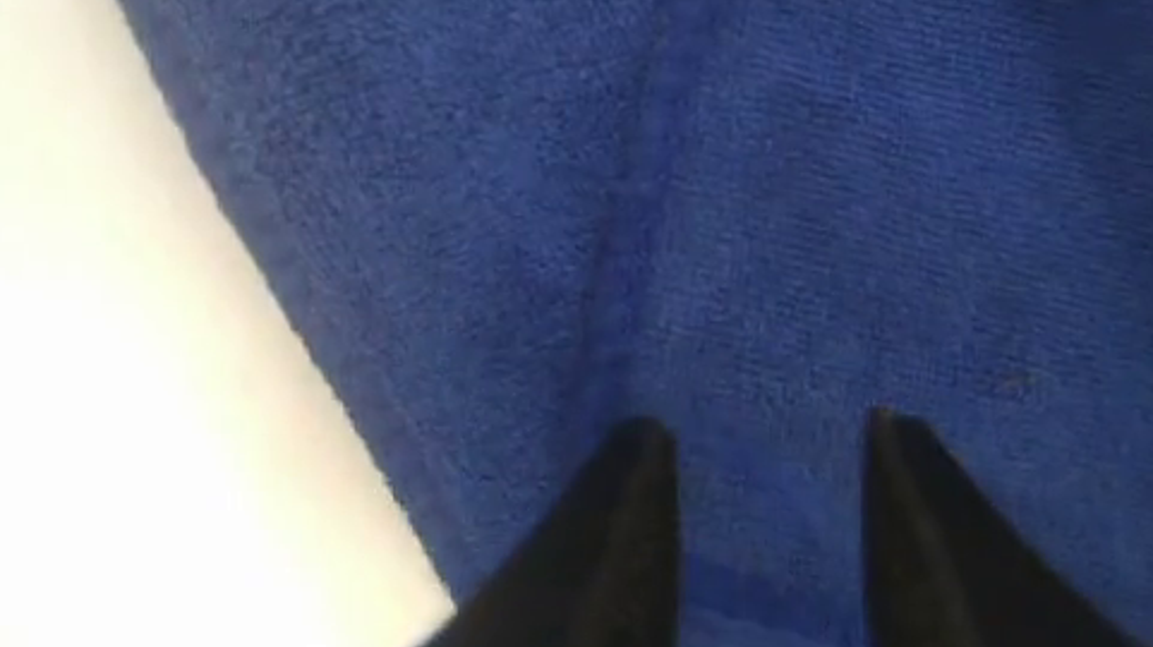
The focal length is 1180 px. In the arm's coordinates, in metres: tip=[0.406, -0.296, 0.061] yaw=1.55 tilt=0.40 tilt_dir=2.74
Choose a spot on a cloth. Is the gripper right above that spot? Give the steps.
Cloth: at (749, 56)
Where the gripper would land: (733, 448)
Error right in the picture: about 0.002 m
Error up in the picture: about 0.049 m
Picture right, in the arm's axes = (cos(yaw), sin(yaw)) = (cos(1.55), sin(1.55)) = (0.021, 1.000)
Picture up, in the arm's axes = (-sin(yaw), cos(yaw)) = (-1.000, 0.021)
Move = error right * picture right + error up * picture up = 0.002 * (0.021, 1.000) + 0.049 * (-1.000, 0.021) = (-0.049, 0.003) m
Target = tip + move = (0.406, -0.296) + (-0.049, 0.003) = (0.357, -0.293) m
Length of the move = sqrt((-0.049)^2 + 0.003^2) = 0.049 m
Lined up (within 0.02 m)? 0.049 >= 0.02, so no
